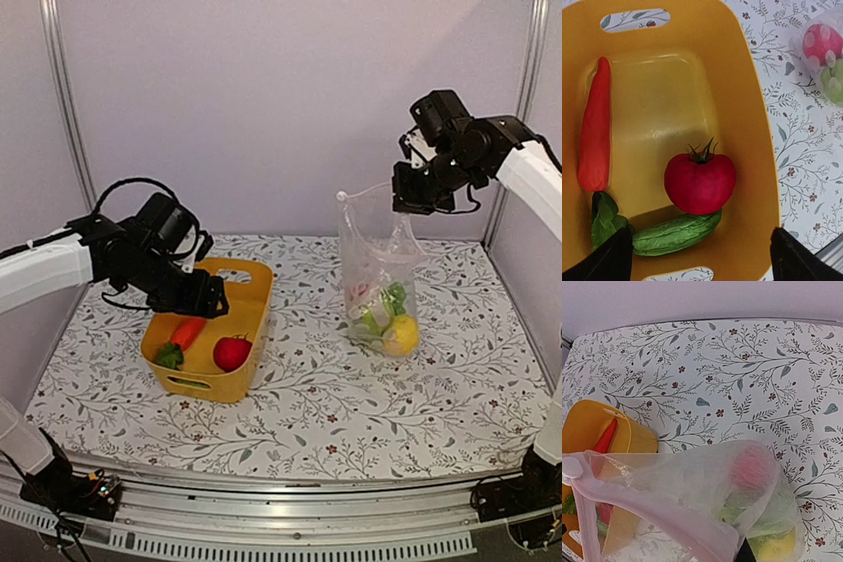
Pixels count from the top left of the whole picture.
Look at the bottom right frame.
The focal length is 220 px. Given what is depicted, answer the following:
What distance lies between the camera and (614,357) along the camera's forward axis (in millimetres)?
587

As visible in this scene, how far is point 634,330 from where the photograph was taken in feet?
1.933

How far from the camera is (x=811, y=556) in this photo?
31.3 cm

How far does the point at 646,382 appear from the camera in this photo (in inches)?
20.44

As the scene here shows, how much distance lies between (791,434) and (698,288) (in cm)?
35.9

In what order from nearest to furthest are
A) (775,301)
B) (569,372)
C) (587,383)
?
(775,301)
(587,383)
(569,372)

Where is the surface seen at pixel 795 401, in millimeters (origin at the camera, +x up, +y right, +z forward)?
(39, 176, 392)

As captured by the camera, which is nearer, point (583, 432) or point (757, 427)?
point (757, 427)

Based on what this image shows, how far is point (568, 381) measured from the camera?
64.6 cm

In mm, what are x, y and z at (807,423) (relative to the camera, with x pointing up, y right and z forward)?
(-5, 193, 374)

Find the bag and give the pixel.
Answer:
(705, 490)

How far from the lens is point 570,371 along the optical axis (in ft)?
2.148

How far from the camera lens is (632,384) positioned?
53.4cm

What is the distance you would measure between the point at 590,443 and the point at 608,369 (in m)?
0.215

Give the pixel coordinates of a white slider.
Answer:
[570,468]

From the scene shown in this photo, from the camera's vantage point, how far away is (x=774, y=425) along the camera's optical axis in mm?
396

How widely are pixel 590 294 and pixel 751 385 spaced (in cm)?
47.7

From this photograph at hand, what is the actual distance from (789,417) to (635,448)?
0.283 metres

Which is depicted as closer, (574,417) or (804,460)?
(804,460)

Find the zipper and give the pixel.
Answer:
[646, 507]
